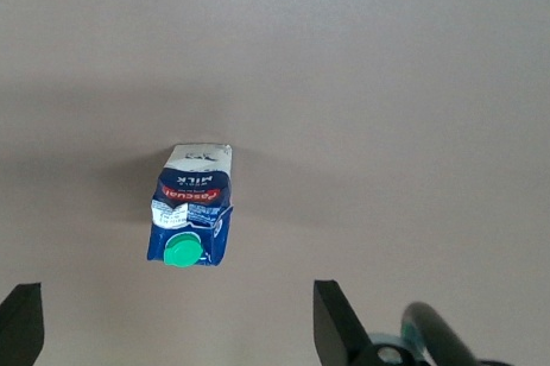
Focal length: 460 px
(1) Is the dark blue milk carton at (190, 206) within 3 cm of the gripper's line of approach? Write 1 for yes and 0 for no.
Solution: 0
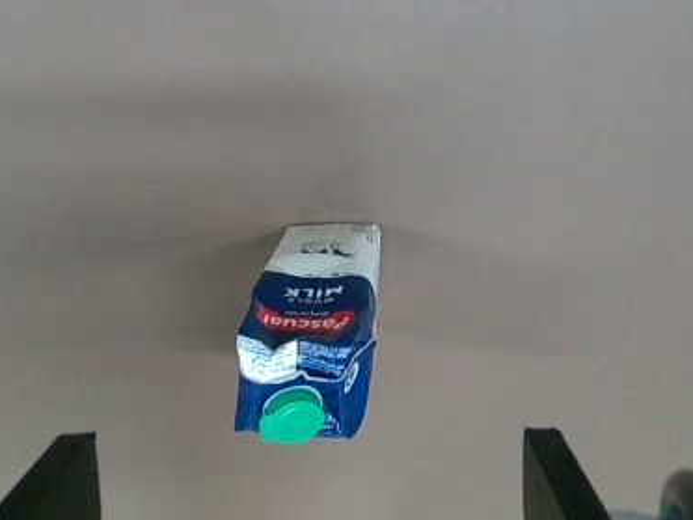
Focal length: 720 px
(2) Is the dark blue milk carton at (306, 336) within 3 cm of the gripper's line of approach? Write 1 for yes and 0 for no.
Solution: 0
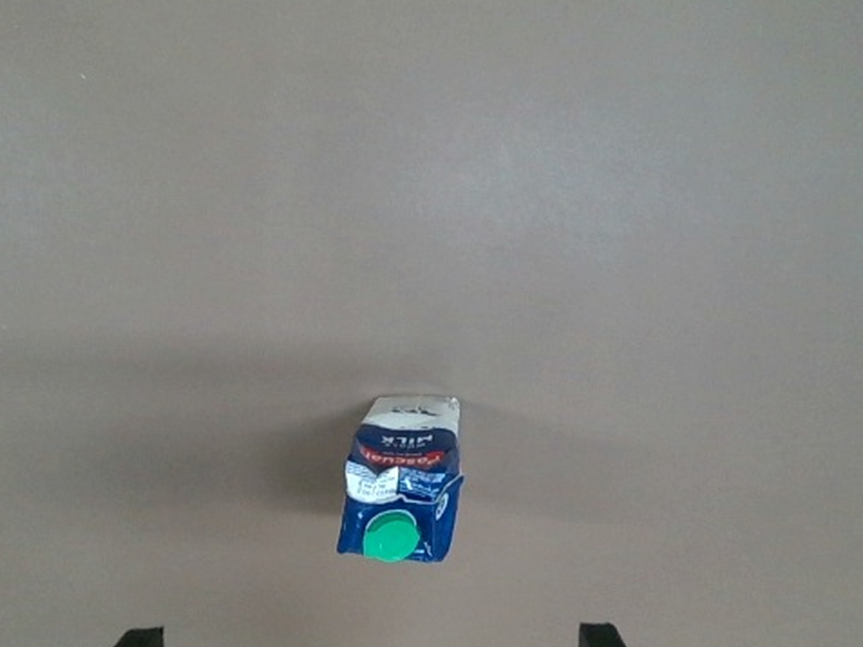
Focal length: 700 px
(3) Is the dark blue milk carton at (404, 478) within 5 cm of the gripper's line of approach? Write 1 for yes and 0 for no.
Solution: 1
